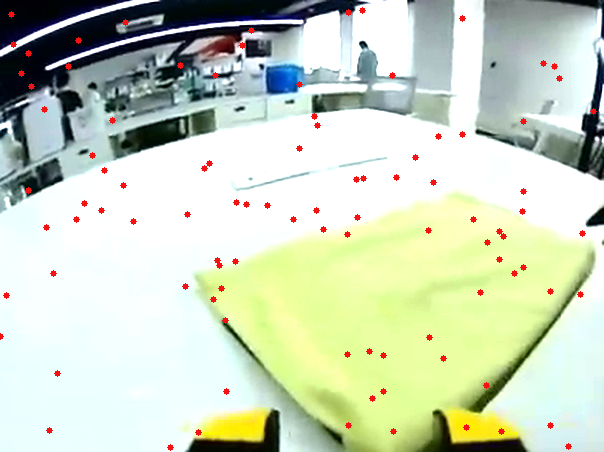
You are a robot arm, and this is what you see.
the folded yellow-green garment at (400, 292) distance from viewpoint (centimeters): 24.3
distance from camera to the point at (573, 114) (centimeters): 310.5
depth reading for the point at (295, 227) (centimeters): 36.4
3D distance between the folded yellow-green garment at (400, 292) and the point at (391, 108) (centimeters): 279.3
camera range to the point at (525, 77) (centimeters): 356.0
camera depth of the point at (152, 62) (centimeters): 530.3
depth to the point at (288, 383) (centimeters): 17.4
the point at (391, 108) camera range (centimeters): 271.0
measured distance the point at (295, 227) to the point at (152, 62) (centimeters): 661.5
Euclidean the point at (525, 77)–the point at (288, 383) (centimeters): 516.8
